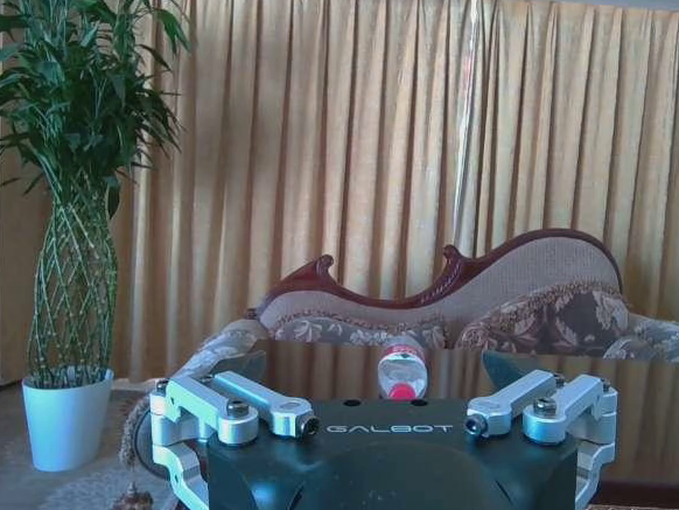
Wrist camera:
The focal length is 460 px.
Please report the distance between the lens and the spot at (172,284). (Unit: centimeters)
256.3 centimeters

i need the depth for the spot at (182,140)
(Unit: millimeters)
2527 millimeters

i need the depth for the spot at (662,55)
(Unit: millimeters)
2561 millimeters

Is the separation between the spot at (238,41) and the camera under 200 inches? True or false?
True

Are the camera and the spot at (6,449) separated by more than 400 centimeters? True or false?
False

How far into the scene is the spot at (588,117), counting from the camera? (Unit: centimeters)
258.4 centimeters

